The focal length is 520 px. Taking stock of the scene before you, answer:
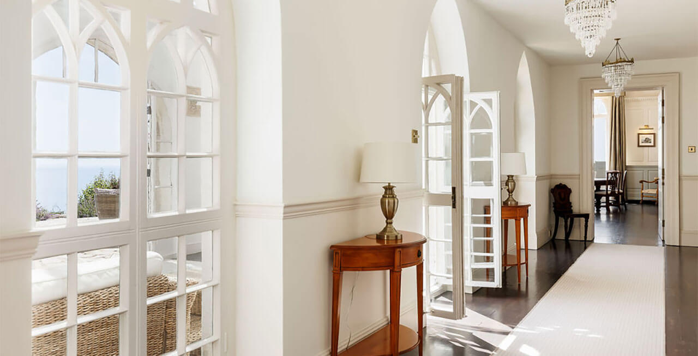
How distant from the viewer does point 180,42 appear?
2.55 m

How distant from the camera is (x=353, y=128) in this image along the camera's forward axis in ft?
11.1

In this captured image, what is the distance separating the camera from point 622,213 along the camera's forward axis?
12.6 metres

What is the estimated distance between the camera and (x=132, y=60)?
2.28 m

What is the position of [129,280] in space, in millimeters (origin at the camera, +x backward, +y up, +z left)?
(-2285, -447, 957)

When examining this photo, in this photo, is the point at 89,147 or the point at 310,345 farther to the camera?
the point at 310,345

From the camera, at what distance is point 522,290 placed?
17.7ft

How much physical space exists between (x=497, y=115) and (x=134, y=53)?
3.54m

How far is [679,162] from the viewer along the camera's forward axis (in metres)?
8.48

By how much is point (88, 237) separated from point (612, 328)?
12.5 ft

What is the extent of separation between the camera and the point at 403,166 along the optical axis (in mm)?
3145

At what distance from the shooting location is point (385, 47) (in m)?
3.75

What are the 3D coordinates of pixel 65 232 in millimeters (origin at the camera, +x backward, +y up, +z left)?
(-2045, -213, 1107)

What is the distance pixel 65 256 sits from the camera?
2.07 m

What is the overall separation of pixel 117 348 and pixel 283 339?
0.82 metres

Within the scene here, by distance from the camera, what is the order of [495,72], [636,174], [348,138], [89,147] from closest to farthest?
1. [89,147]
2. [348,138]
3. [495,72]
4. [636,174]

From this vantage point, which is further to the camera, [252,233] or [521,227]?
[521,227]

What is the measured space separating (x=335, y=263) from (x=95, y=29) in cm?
170

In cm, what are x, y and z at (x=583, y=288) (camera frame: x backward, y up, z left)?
(-544, -115, -243)

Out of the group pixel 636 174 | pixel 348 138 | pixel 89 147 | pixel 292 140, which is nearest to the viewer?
pixel 89 147

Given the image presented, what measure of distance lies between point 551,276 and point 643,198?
10846 mm

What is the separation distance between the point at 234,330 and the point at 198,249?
521 mm

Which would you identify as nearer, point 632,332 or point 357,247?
point 357,247
